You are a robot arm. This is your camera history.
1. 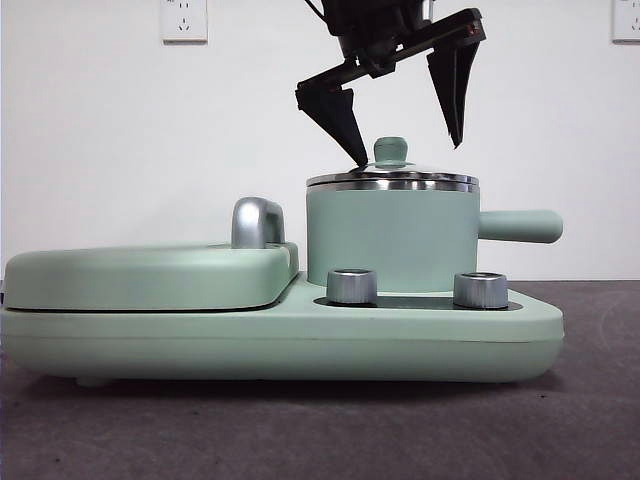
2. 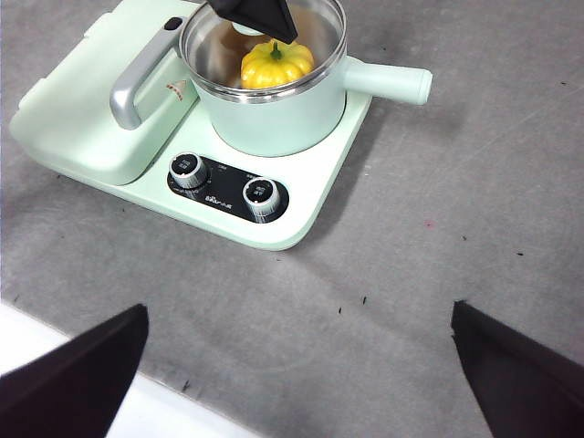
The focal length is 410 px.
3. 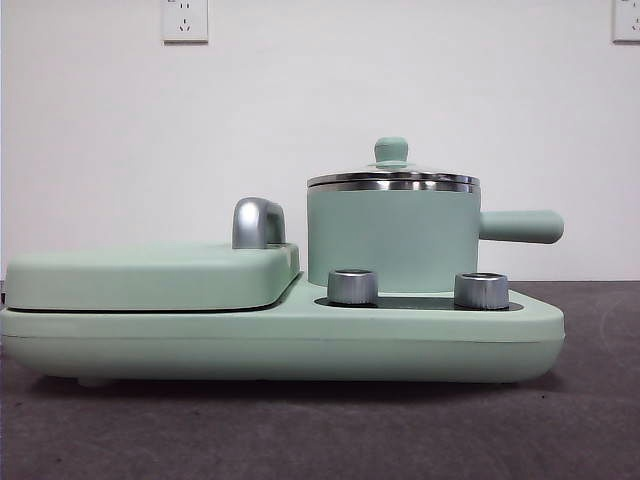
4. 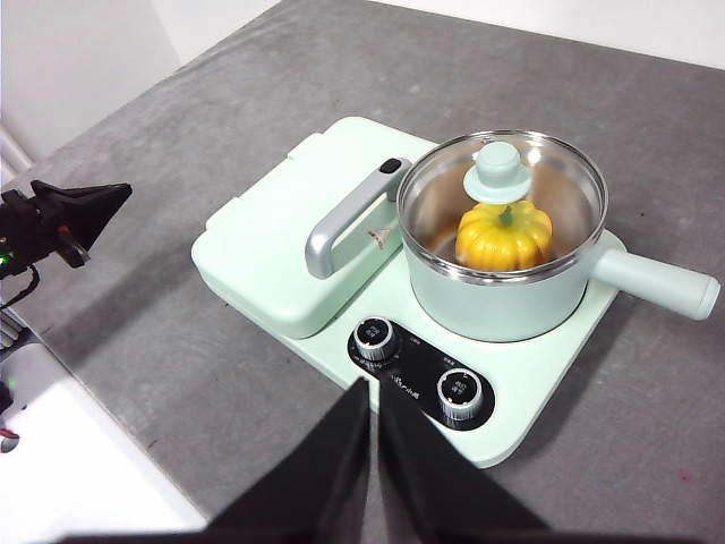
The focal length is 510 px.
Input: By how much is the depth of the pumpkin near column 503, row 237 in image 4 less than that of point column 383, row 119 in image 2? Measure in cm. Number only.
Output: 8.8
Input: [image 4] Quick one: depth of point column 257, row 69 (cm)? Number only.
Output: 87.1
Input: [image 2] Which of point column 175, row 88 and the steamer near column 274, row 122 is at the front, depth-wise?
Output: steamer near column 274, row 122
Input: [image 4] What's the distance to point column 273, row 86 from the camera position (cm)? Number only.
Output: 82.9
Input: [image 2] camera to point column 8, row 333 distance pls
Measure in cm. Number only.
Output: 42.7
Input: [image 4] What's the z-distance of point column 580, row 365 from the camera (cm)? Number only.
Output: 45.2
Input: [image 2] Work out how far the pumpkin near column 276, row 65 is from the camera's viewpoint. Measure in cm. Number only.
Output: 42.0
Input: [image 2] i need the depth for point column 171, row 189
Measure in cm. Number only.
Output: 42.2
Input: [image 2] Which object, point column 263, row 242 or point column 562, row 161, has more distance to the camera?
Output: point column 562, row 161
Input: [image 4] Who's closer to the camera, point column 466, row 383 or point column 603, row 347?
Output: point column 466, row 383
